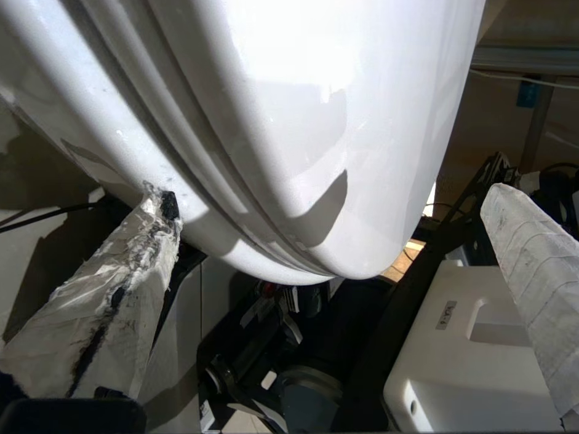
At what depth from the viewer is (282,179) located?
13.8 centimetres

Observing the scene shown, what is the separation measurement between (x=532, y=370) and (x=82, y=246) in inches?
20.86

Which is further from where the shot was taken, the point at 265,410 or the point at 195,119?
the point at 265,410

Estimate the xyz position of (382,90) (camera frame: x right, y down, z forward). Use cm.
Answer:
(4.2, -5.8, 18.1)

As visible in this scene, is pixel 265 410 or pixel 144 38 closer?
pixel 144 38

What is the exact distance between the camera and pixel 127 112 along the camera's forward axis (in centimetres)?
11.6

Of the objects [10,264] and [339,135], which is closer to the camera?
[339,135]

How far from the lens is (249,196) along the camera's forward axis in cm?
14.6

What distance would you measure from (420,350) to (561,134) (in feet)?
3.211

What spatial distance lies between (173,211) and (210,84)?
39 millimetres

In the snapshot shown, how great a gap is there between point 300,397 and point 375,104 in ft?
1.219

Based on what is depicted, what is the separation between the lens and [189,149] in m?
0.127

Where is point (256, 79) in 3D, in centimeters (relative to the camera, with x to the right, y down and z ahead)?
(-0.9, -3.8, 11.1)

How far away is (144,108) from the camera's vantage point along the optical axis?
0.118 meters

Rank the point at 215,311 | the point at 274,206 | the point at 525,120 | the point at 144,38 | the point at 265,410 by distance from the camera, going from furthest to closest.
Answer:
the point at 525,120
the point at 265,410
the point at 215,311
the point at 274,206
the point at 144,38

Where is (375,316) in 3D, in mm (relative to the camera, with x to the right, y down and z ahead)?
(99, 116, 458)

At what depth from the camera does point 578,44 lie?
3.099ft

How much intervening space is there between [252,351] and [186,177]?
0.519 meters

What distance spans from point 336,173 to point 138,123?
8.2 cm

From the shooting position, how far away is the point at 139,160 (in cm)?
12.6

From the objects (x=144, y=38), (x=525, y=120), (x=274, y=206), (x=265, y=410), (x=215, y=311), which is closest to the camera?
(x=144, y=38)

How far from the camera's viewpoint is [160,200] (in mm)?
121

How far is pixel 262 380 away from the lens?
618 millimetres
